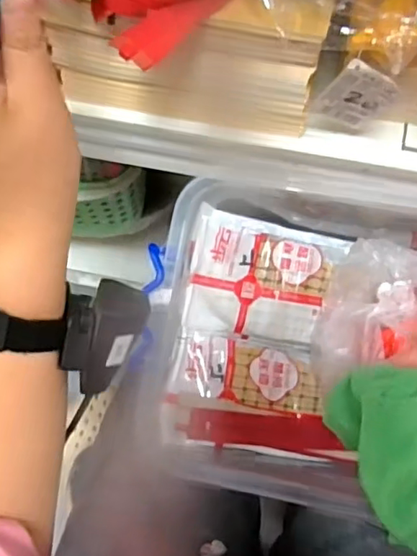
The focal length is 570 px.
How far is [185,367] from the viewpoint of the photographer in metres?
0.48

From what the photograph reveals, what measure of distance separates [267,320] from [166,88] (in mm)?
221

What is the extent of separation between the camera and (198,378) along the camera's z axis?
48.7 cm

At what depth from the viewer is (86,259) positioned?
88.0cm

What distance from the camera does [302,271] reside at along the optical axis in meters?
0.52

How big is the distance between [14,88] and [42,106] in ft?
0.05

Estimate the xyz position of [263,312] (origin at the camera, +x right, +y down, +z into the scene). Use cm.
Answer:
(5.0, 3.1, 51.8)

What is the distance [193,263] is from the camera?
0.49 metres

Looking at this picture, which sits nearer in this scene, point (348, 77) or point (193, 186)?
point (348, 77)

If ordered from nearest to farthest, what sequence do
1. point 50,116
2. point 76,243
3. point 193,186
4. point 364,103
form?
1. point 50,116
2. point 364,103
3. point 193,186
4. point 76,243

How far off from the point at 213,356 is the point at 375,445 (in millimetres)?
168

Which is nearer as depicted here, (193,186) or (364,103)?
(364,103)

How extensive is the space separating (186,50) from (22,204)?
0.17m

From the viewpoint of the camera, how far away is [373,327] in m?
0.46

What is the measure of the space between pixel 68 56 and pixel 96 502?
38.8 centimetres

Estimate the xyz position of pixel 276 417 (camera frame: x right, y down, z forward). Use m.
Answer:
(0.061, 0.124, 0.505)

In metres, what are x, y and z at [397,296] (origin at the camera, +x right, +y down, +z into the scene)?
(0.154, 0.015, 0.463)

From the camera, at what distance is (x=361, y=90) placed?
0.38 meters

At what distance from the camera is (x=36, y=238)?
0.30 m

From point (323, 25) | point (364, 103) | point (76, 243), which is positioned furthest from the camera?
point (76, 243)

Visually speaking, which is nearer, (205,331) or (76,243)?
(205,331)

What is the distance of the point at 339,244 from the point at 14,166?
366mm

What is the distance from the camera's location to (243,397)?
1.654 ft
